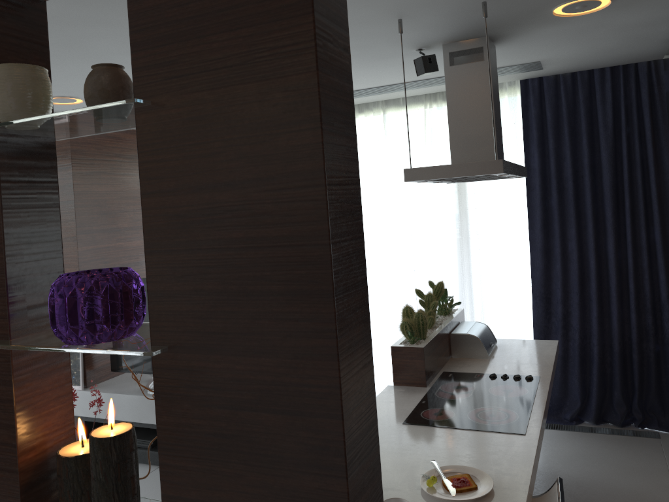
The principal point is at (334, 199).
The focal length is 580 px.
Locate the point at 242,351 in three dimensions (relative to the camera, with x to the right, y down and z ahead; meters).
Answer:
(-0.11, 0.19, 0.71)

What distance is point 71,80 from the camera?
335 cm

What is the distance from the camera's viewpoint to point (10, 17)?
923 mm

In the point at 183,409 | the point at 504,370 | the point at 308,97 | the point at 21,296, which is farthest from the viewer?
the point at 504,370

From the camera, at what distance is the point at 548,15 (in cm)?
278

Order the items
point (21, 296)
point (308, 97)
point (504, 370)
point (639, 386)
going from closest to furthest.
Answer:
1. point (308, 97)
2. point (21, 296)
3. point (504, 370)
4. point (639, 386)

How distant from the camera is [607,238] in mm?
4115

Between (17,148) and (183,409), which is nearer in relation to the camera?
(183,409)

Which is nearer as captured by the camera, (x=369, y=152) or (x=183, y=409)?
(x=183, y=409)

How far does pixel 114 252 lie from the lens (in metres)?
4.60

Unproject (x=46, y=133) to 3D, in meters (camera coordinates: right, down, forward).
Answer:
(-0.46, -0.11, 0.93)

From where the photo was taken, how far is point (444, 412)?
257 centimetres

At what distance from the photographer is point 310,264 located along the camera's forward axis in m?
0.67

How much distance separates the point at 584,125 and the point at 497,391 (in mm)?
2226

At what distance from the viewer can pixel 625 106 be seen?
4039 millimetres

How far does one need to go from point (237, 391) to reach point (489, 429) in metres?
1.92

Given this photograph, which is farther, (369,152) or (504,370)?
(369,152)

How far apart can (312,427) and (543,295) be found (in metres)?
3.98

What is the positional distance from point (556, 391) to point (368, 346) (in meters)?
4.09

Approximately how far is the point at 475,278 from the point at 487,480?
2.76 m

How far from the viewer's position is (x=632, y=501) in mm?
3130

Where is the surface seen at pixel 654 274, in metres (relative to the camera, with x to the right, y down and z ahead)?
(2.25, 0.53, 4.07)

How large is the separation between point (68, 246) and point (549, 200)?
361 centimetres
